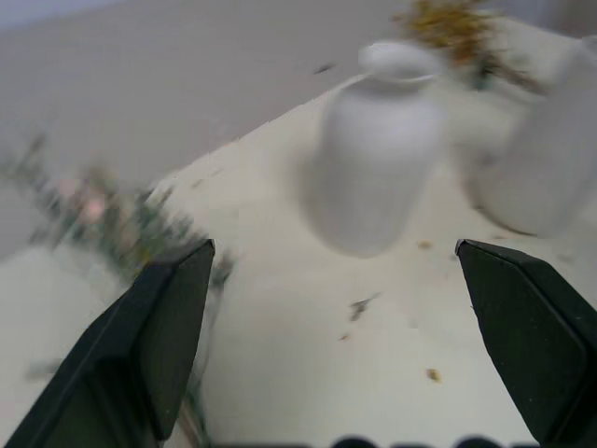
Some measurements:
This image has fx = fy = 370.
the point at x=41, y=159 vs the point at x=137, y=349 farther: The point at x=41, y=159
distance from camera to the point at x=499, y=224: 12.5 in
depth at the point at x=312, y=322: 9.9 in
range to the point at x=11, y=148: 13.4 in
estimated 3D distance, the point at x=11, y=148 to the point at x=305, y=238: 11.4 in
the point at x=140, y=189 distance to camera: 12.5 in
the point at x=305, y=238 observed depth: 11.8 in
